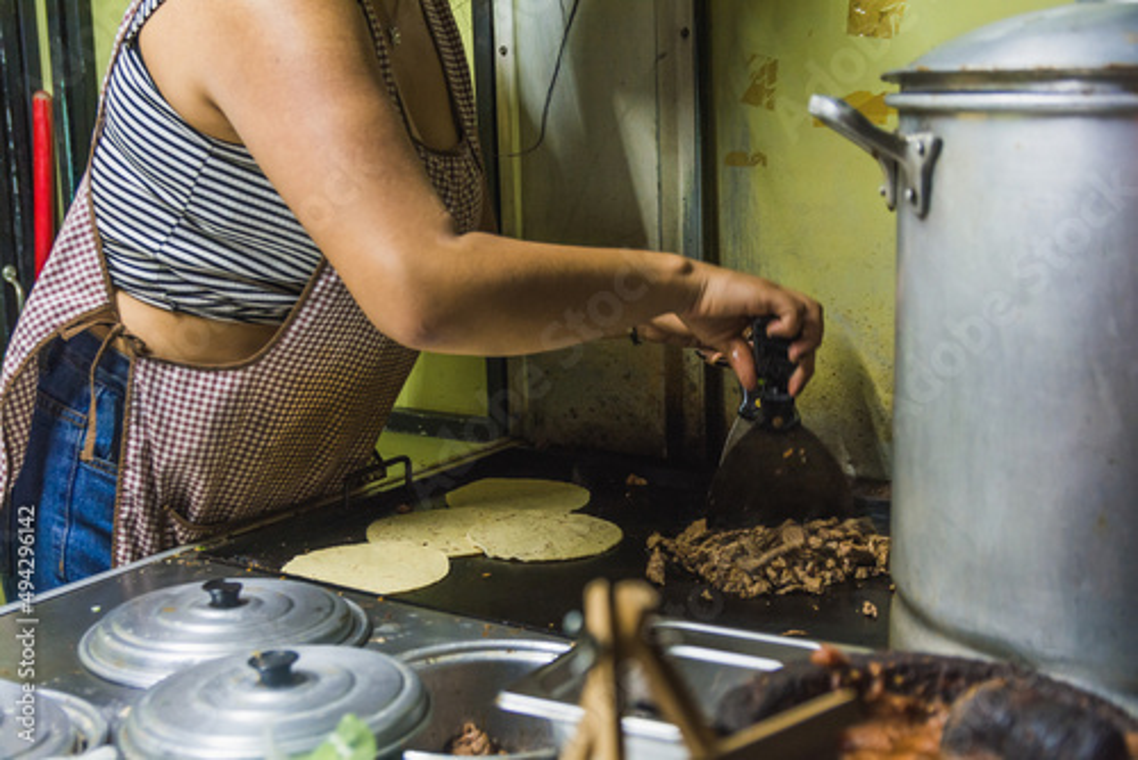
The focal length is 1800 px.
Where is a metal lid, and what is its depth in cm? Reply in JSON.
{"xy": [215, 626], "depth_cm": 143.5}
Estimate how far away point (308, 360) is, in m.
1.74
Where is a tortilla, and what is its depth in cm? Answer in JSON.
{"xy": [374, 567], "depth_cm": 167.7}
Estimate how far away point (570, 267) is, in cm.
150.9
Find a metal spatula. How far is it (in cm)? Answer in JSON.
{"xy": [774, 453], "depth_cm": 170.9}
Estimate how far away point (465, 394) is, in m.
2.25
